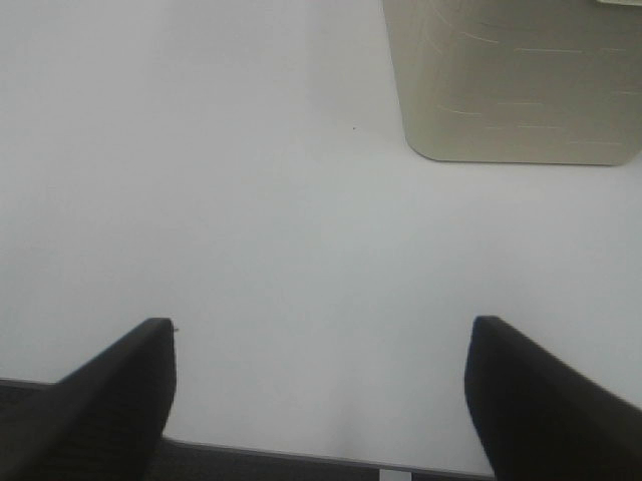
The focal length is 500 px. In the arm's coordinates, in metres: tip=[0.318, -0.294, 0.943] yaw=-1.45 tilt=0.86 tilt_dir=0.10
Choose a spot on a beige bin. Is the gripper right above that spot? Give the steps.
Beige bin: pixel (513, 81)
Going straight down, the gripper lands at: (302, 442)
Offset right in the picture ≈ 0.146 m
Offset up in the picture ≈ 0.230 m
Picture right, in the arm's axes = (cos(yaw), sin(yaw)) = (cos(-1.45), sin(-1.45)) = (0.121, -0.993)
Picture up, in the arm's axes = (-sin(yaw), cos(yaw)) = (0.993, 0.121)
Move = offset right × picture right + offset up × picture up = 0.146 × (0.121, -0.993) + 0.230 × (0.993, 0.121) = (0.246, -0.117) m
New position = tip + move = (0.318, -0.294) + (0.246, -0.117) = (0.564, -0.411) m
Distance to move = √(0.246² + (-0.117)²) = 0.272 m
Lined up (within 0.02 m)? 0.272 ≥ 0.02, so no
